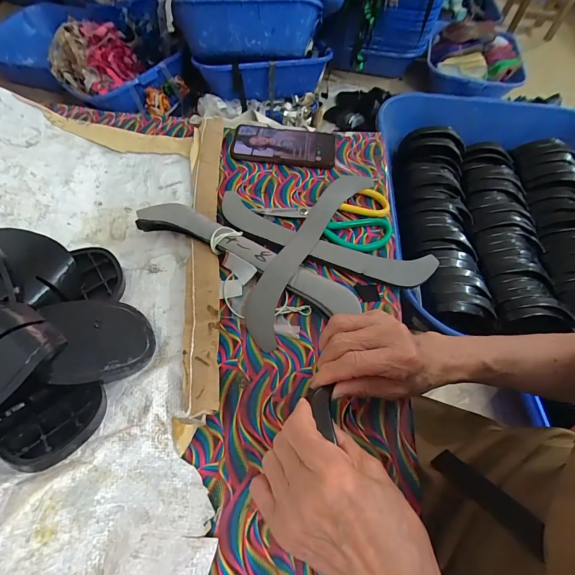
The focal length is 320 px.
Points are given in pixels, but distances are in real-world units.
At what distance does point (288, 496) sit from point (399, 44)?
2.593 m

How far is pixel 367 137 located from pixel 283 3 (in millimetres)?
1186

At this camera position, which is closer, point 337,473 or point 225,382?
point 337,473

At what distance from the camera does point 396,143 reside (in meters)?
0.766

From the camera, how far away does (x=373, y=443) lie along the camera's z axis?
0.318 metres

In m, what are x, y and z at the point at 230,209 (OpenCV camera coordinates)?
(-0.078, -0.106, 0.440)

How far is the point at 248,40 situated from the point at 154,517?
162.6 centimetres

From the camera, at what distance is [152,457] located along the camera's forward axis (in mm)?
286

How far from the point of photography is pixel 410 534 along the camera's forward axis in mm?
188

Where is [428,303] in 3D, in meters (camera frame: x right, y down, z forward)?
(0.233, 0.026, 0.534)

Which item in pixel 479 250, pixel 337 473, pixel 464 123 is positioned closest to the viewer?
pixel 337 473

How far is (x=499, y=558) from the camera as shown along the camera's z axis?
304 millimetres

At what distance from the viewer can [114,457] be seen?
280 mm

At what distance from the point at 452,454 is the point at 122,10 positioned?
7.684 ft

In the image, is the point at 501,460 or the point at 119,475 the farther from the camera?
the point at 501,460

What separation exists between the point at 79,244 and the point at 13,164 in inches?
5.39

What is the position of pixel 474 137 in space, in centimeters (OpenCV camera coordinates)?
(43.7, -35.0, 75.6)

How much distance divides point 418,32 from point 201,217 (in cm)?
243.8

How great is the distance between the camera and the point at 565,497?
248 millimetres

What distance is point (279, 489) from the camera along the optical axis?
0.209 metres

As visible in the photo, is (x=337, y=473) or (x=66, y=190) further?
(x=66, y=190)

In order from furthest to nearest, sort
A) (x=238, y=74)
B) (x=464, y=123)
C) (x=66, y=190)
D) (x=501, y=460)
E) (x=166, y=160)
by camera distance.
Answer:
(x=238, y=74)
(x=464, y=123)
(x=166, y=160)
(x=66, y=190)
(x=501, y=460)

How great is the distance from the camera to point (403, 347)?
0.839 feet
